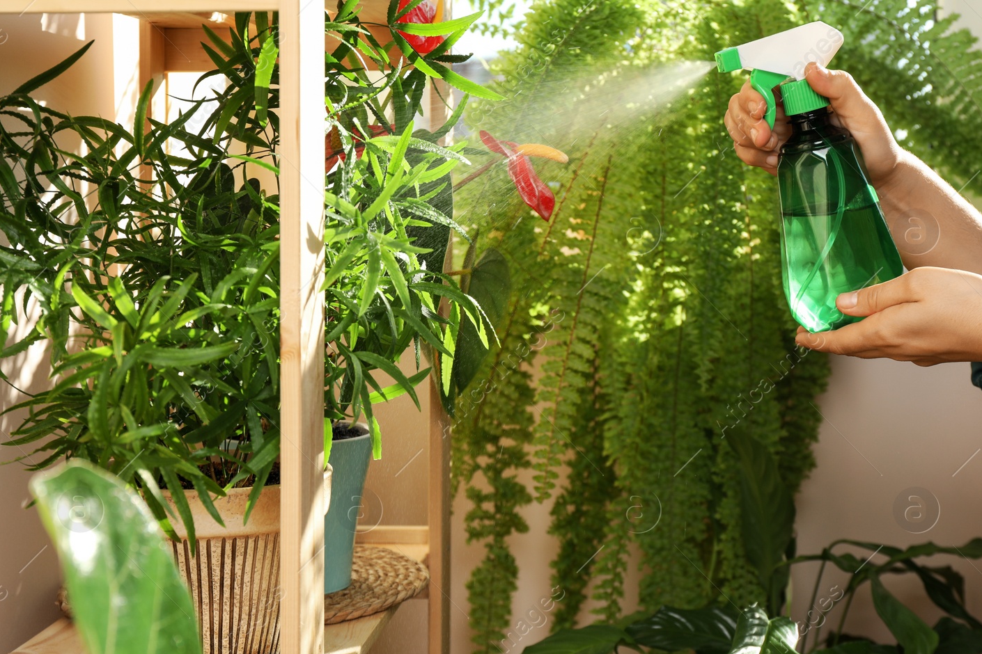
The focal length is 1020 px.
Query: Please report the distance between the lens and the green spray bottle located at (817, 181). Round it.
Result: 30in.
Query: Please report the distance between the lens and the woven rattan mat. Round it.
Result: 36in.
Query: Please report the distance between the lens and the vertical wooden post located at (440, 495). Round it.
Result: 41in.
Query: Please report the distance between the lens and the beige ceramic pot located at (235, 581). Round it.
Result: 27in.
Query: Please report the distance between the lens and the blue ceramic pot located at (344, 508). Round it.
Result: 32in.
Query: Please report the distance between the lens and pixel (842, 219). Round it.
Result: 30in.
